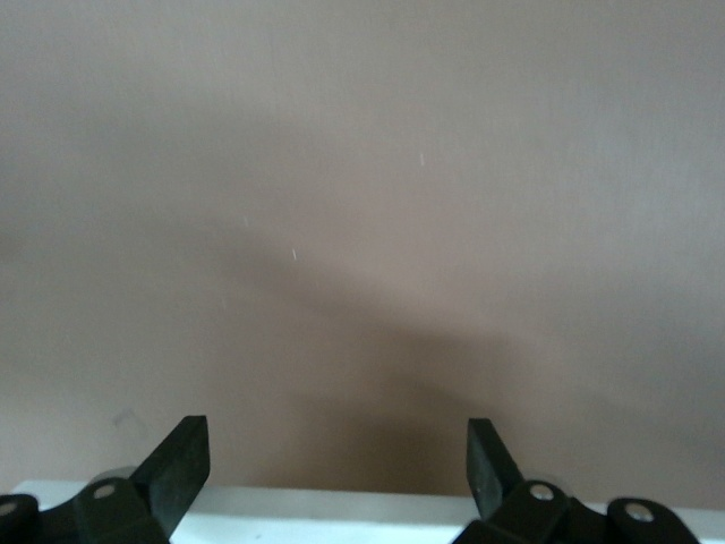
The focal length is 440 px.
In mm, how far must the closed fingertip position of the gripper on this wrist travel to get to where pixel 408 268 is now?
130

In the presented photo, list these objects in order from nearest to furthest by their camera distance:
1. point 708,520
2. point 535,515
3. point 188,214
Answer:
point 535,515 < point 708,520 < point 188,214

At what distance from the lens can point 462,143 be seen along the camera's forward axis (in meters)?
0.247

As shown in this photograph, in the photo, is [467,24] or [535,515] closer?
[535,515]

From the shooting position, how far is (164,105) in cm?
25.7

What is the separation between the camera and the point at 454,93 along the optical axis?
9.49 inches

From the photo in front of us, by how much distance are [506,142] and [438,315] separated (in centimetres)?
10.9

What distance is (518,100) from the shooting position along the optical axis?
0.783 feet

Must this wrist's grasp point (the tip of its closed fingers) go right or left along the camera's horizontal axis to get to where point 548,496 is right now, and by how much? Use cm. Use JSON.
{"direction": "right", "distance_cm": 5.4}

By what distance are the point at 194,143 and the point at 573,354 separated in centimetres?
26.6

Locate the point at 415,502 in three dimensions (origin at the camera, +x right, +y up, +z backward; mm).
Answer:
(17, -80, -154)

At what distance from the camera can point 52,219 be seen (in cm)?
28.2

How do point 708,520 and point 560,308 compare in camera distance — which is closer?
point 708,520

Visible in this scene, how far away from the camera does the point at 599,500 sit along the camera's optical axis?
0.987 feet

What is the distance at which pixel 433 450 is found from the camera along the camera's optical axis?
302mm

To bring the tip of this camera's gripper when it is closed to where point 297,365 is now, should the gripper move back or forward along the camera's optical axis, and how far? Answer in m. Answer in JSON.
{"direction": "forward", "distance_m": 0.130}

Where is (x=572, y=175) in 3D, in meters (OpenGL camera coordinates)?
(0.116, 0.057, -0.246)

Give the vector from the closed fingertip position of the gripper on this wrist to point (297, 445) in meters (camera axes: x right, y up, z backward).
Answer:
(-0.038, -0.058, -0.147)

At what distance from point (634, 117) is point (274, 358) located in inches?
10.12

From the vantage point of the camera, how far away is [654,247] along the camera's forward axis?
0.252 meters

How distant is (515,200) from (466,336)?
0.290 feet

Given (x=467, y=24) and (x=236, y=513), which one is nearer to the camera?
(x=236, y=513)

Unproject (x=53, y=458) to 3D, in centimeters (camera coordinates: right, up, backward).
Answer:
(-24.0, -13.9, -33.4)

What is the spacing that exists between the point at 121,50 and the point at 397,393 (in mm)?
267

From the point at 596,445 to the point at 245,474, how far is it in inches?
9.70

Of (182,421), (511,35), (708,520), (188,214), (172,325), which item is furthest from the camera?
(172,325)

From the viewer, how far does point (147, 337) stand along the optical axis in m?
0.299
